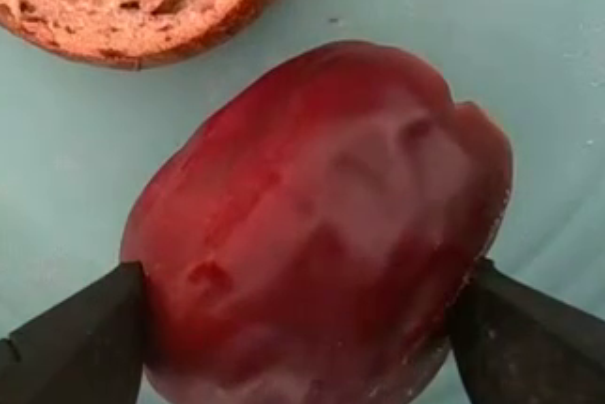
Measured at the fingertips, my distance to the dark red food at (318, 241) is 0.020 meters.
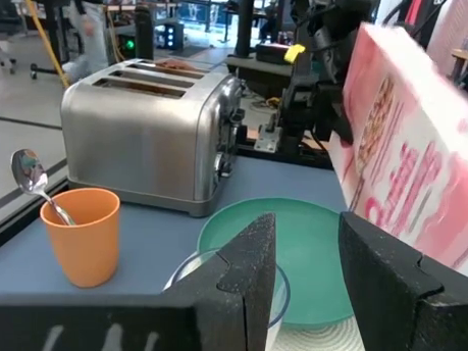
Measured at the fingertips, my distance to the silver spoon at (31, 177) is 0.370 meters.
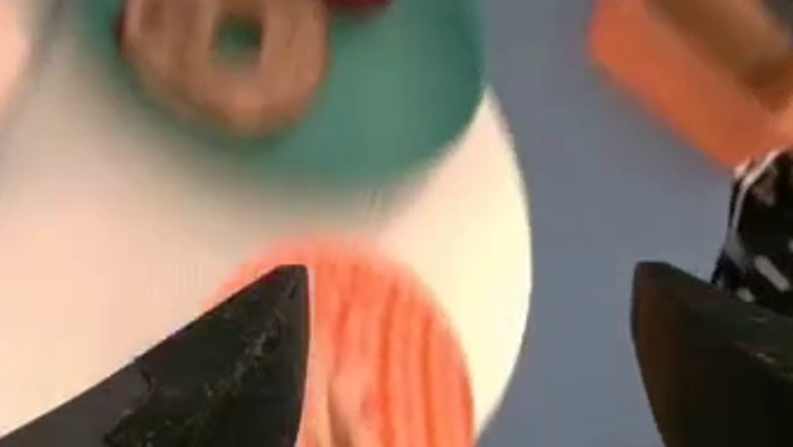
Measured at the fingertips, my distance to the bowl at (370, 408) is 0.207 meters.
